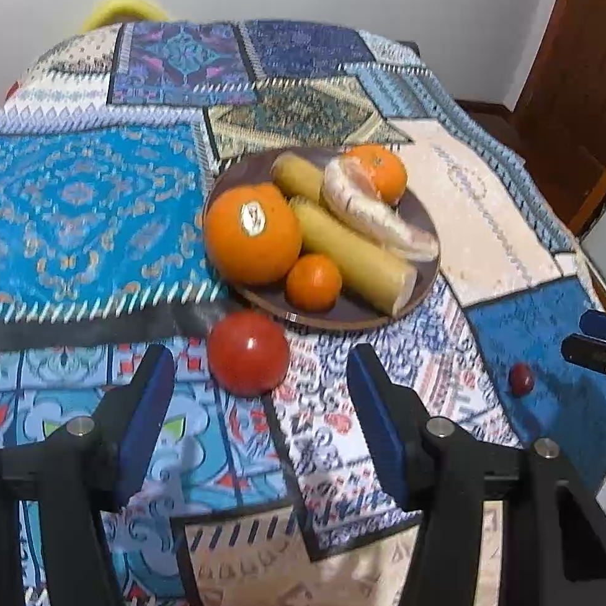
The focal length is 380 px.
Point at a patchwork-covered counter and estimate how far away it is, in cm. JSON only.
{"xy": [88, 209], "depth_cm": 30.3}
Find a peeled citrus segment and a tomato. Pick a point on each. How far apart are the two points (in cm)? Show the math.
Peeled citrus segment: pixel (376, 219), depth ~ 24.3 cm
Tomato: pixel (247, 360), depth ~ 20.5 cm
Offset across the image ~ 11.6 cm
Depth offset = 24.3 - 20.5 = 3.8 cm
Straight-line distance = sqrt(offset across the image**2 + depth offset**2) = sqrt(11.6**2 + 3.8**2) = 12.2 cm
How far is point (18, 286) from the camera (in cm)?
24.5
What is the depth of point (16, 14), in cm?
88.3
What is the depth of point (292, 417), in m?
0.215
